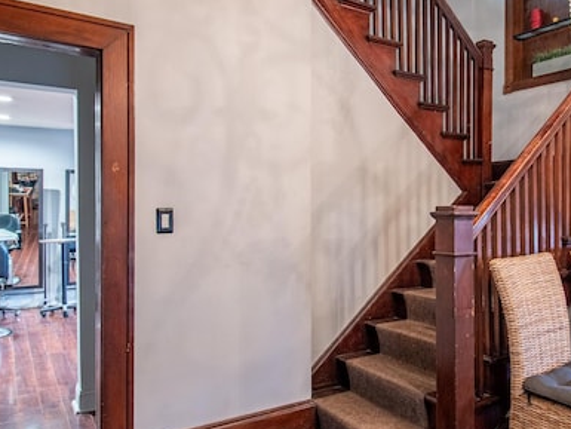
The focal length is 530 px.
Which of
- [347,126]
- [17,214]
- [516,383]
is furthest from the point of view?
[17,214]

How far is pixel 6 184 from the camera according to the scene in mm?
8171

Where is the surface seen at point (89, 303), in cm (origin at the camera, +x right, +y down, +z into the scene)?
(-127, 59, 367)

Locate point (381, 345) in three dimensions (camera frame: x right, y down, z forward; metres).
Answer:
(0.63, 0.85, 3.39)

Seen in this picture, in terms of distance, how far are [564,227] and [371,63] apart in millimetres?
1656

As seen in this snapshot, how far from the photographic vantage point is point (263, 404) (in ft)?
9.70

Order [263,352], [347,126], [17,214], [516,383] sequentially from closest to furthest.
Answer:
[516,383]
[263,352]
[347,126]
[17,214]

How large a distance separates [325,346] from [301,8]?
2069mm

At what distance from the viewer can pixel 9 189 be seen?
8195 mm

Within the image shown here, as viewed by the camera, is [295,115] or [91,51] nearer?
[91,51]

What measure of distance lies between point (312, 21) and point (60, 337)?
438cm

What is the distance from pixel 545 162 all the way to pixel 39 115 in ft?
21.3

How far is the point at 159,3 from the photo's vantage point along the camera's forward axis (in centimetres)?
267

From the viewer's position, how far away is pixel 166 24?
2.69 meters

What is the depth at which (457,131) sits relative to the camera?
4046 millimetres

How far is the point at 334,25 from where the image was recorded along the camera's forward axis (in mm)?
3440

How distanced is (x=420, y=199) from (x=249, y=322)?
5.43 feet

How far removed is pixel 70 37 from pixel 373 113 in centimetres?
190

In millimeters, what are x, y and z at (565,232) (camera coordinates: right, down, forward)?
(1659, 105, 2958)

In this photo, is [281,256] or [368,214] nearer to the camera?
[281,256]

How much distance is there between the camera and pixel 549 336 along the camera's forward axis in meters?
2.45

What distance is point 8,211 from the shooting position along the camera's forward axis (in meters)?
8.19

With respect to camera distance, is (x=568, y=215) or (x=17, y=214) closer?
(x=568, y=215)
